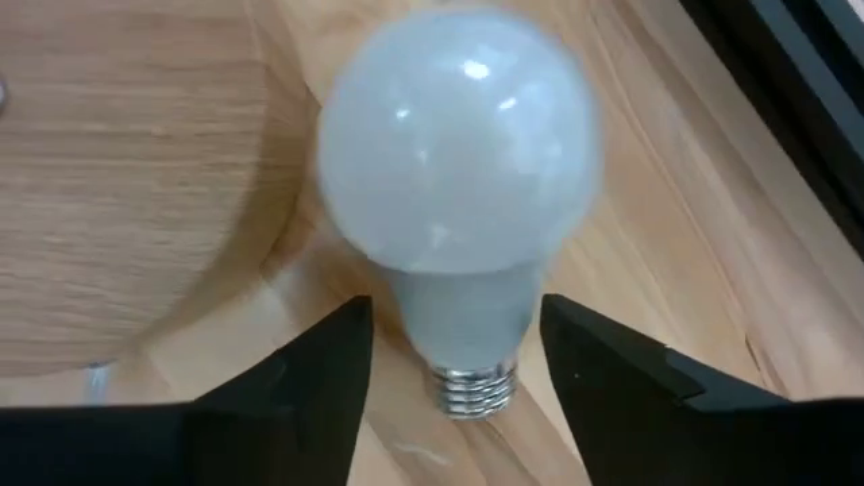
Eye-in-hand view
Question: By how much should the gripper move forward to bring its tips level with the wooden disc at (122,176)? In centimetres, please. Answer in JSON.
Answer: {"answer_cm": 1.0}

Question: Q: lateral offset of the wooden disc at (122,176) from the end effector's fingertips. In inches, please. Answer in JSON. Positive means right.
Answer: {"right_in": -3.3}

